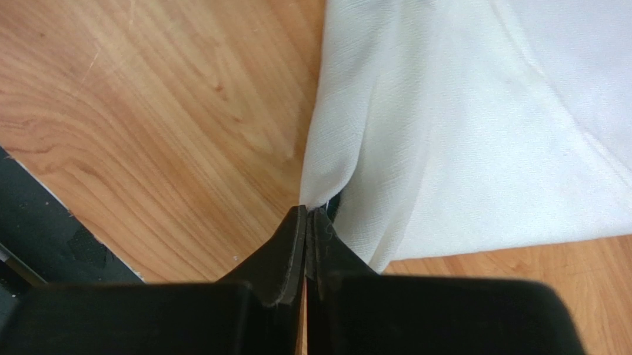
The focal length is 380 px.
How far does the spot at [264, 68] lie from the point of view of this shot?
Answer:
Looks like 16.0cm.
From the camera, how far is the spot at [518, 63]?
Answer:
About 18.9cm.
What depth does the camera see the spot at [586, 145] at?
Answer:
Roughly 21.2cm.
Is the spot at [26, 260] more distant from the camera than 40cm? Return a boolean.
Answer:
false
